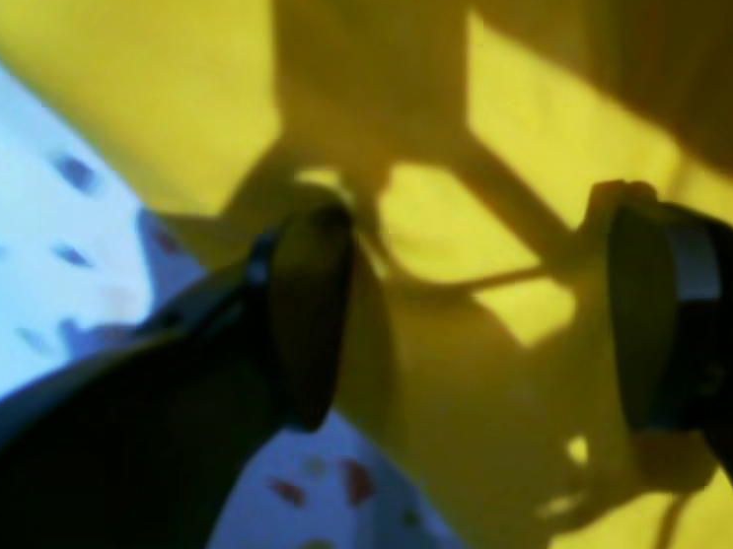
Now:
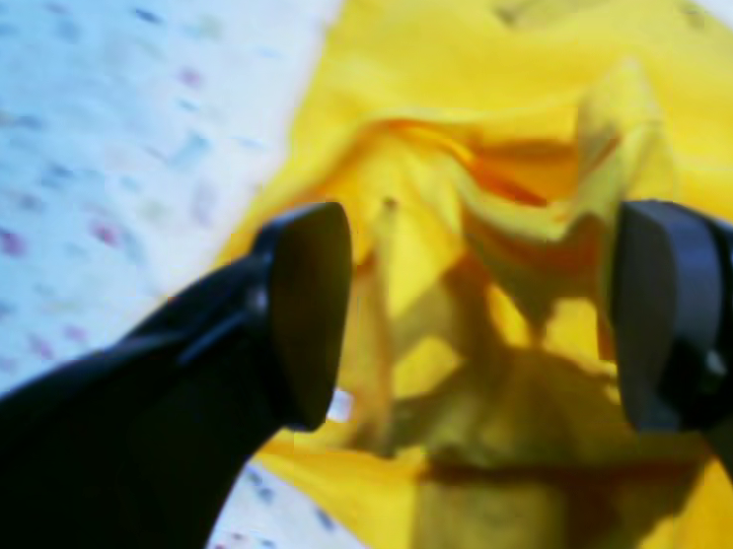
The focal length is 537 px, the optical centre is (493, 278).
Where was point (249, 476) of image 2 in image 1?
hidden
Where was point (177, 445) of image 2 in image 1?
on the gripper
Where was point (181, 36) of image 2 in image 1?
out of view
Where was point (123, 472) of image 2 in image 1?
on the gripper
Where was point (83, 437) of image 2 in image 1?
on the gripper
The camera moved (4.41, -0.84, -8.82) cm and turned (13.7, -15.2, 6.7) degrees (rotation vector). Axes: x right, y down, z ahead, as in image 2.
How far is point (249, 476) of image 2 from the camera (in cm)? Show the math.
Same point in image 1: hidden, so can't triangulate
Estimated depth ~ 24.0 cm
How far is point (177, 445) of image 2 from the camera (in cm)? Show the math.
Same point in image 1: it moves with the camera, so can't triangulate
Estimated depth ~ 6.9 cm
